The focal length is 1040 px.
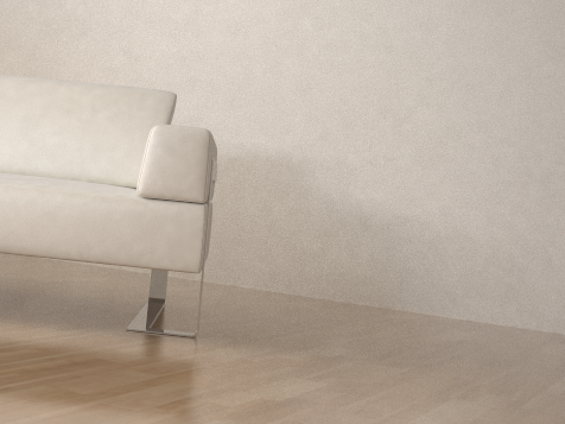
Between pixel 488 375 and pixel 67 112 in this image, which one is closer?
pixel 488 375

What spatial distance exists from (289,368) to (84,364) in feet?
1.74

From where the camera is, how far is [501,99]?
169 inches

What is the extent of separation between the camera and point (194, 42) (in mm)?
4824

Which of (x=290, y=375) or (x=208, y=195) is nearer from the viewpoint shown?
(x=290, y=375)

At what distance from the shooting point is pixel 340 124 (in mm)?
4543

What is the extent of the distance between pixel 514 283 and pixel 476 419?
207 cm

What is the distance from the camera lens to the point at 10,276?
408 centimetres

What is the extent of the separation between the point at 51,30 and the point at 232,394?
11.1ft

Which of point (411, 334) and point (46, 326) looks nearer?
point (46, 326)

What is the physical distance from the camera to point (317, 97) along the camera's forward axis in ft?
15.0

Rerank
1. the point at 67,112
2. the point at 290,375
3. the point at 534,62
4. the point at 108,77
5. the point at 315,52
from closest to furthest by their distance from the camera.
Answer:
the point at 290,375
the point at 67,112
the point at 534,62
the point at 315,52
the point at 108,77

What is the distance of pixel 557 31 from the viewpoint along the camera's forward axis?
4211mm

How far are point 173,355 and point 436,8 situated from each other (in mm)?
2335

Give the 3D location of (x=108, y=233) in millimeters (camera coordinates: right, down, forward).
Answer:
(-468, 58, 2801)

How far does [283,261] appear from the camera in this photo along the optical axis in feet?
15.2

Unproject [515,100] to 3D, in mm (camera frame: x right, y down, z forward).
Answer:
(924, -453, 4269)

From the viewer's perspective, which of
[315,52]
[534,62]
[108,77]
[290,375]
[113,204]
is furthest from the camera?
[108,77]

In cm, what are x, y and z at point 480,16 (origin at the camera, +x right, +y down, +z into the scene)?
(81, -81, 432)

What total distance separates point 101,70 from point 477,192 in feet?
6.23

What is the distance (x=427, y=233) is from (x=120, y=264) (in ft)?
6.18

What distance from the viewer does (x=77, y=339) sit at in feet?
8.85

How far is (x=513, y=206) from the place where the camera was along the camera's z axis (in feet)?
14.0
